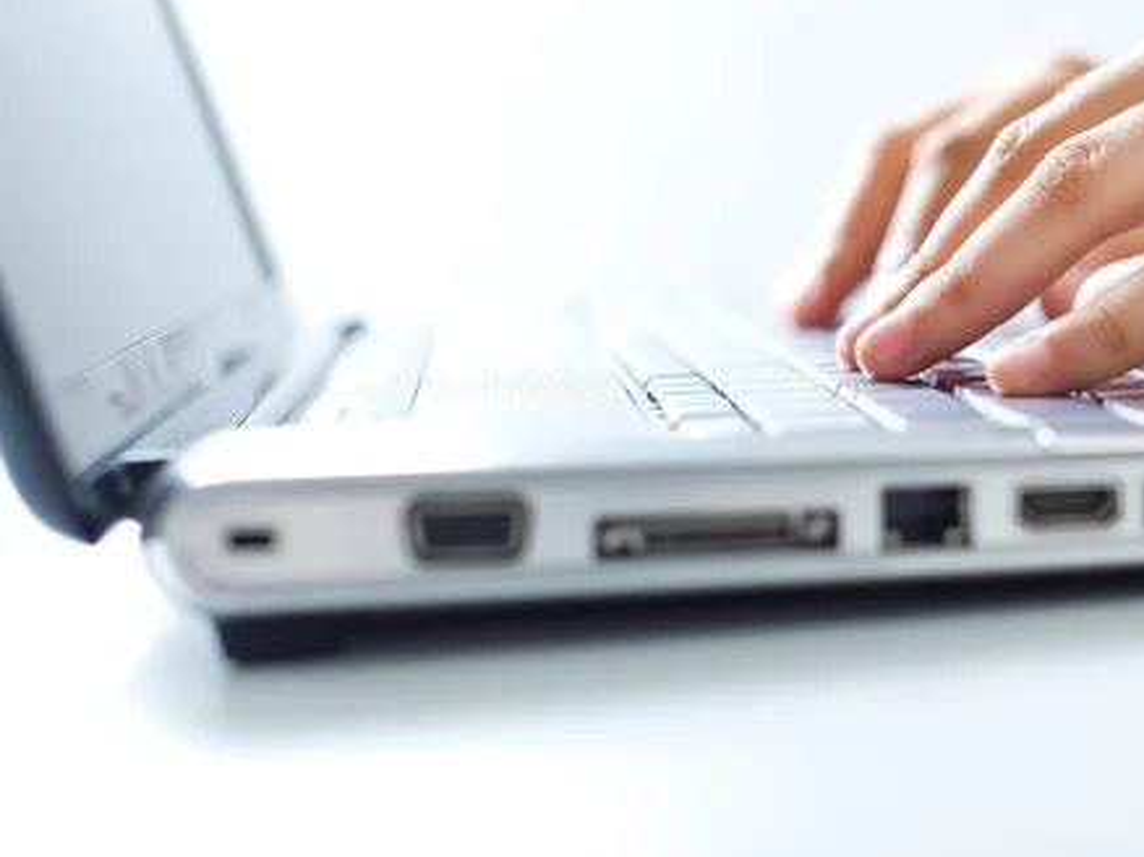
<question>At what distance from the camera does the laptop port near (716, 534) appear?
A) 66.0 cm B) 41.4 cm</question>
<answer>B</answer>
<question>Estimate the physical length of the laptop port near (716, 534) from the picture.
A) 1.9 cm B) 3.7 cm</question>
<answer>B</answer>
